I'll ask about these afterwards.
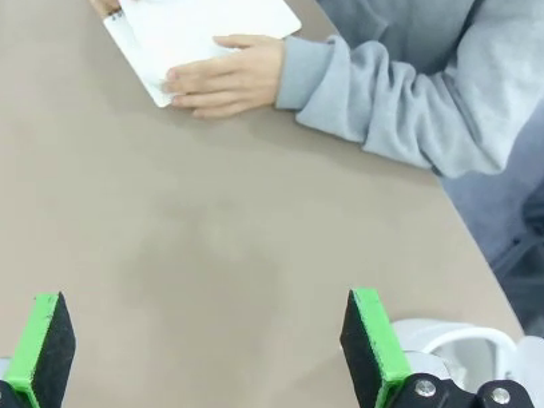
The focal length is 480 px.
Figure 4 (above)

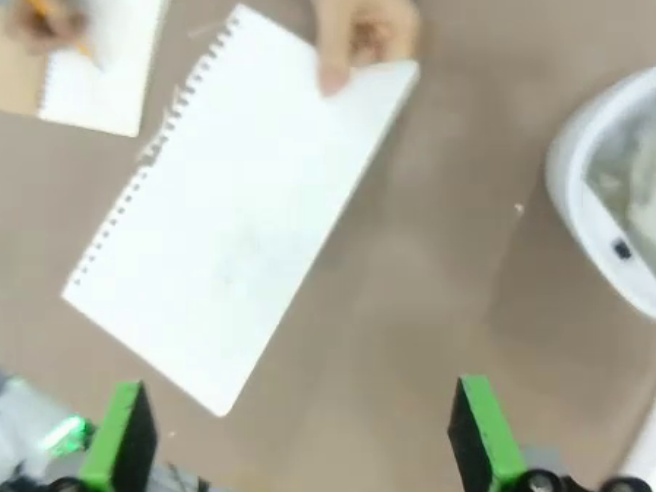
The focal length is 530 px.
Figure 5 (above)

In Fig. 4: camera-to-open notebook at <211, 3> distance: 574 mm
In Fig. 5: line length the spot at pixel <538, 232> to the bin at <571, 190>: 142 mm
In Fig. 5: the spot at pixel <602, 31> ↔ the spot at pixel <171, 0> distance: 371 mm
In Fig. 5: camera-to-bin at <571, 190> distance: 251 mm
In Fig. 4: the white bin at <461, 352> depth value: 484 mm
